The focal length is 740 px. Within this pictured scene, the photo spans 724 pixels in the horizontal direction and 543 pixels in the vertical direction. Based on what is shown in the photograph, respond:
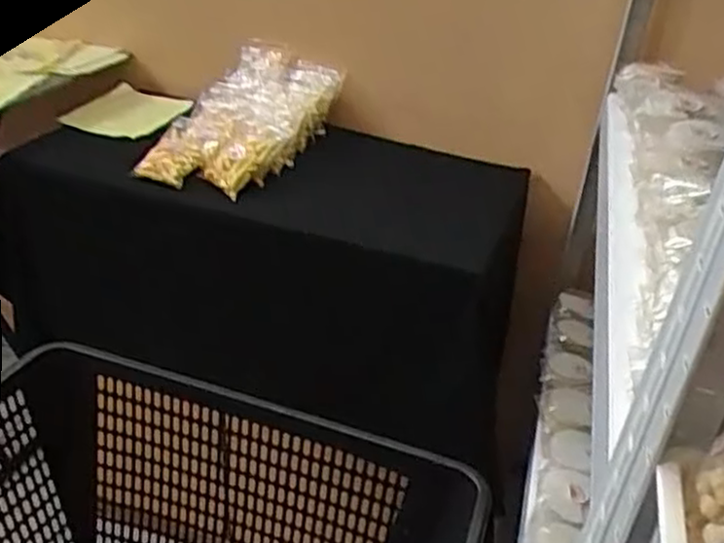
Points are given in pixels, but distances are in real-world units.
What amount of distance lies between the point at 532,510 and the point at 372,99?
0.73 meters

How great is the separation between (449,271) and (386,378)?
1.295 feet

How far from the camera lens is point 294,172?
119.7 centimetres

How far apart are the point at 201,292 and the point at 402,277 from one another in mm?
368

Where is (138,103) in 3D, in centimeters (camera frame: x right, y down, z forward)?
(-42.6, -32.0, 140.2)

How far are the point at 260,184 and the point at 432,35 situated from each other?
1.108 ft

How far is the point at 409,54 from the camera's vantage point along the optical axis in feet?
3.53

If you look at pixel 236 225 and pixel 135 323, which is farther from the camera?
pixel 135 323

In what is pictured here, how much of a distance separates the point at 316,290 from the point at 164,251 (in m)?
0.26

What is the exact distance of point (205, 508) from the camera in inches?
36.41

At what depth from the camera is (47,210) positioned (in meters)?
1.20

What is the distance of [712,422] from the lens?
1.163ft

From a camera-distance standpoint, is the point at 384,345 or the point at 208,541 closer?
the point at 208,541

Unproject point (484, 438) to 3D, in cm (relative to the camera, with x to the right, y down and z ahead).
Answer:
(25.1, 34.3, 151.3)

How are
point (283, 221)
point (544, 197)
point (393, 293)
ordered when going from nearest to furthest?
point (283, 221) < point (393, 293) < point (544, 197)

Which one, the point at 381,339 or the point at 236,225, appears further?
the point at 381,339

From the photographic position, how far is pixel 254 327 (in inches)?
51.93

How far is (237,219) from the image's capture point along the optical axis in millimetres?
1078

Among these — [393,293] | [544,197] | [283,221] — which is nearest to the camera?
[283,221]

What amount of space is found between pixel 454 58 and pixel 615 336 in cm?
58.2

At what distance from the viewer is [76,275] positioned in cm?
130.1

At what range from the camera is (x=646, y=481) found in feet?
1.19

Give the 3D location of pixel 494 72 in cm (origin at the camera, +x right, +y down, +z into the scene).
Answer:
(20.6, -30.8, 113.8)
